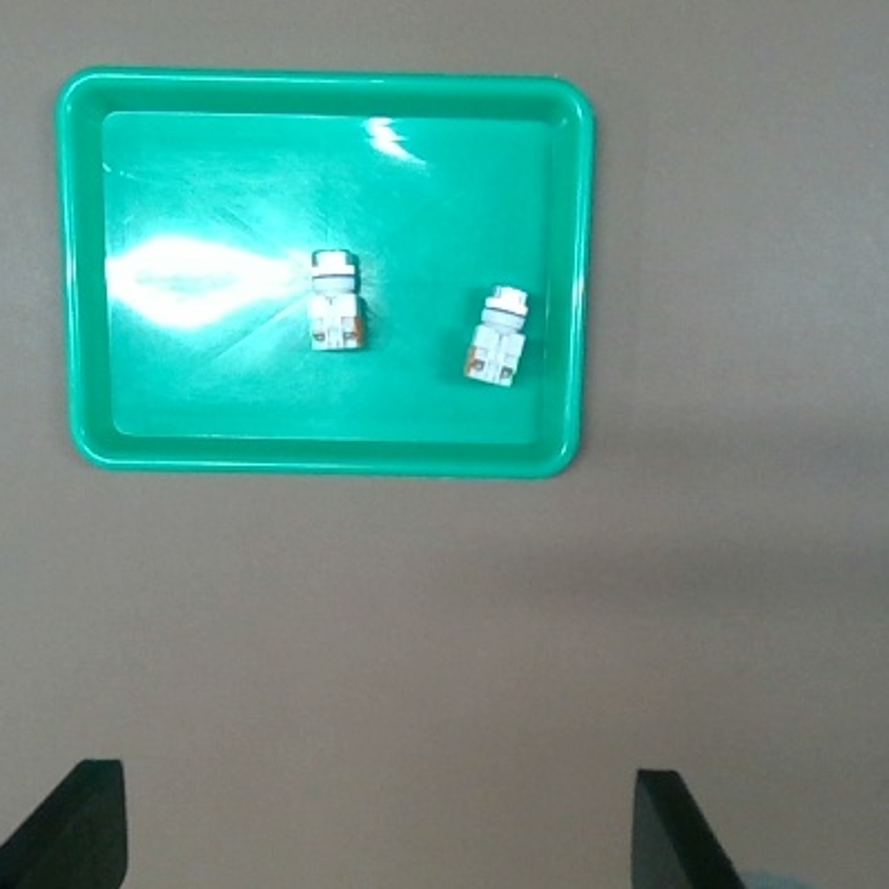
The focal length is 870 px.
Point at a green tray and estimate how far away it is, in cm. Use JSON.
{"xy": [208, 181], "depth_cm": 56.5}
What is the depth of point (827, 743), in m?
0.640
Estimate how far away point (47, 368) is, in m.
0.585
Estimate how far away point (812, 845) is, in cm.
65.5
